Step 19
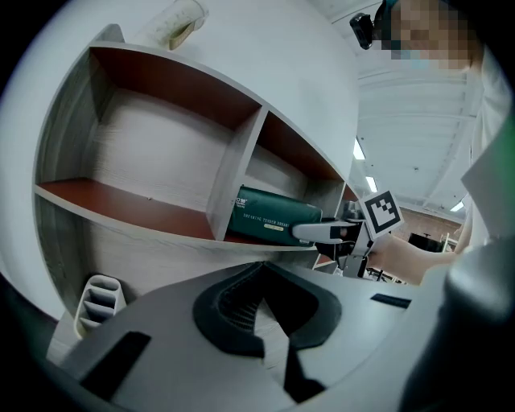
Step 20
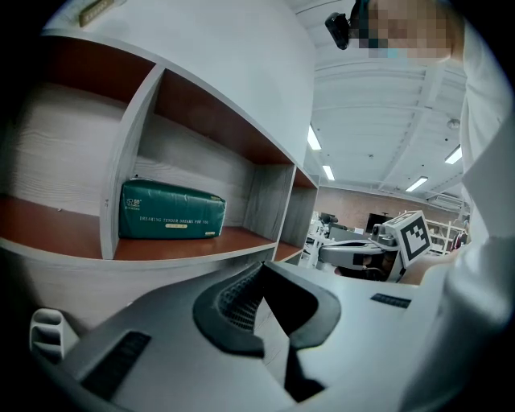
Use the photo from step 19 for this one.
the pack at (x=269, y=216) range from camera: 191 mm
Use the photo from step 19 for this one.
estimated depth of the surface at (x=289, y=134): 204 mm
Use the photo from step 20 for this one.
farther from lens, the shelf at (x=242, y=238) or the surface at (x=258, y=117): The surface at (x=258, y=117)
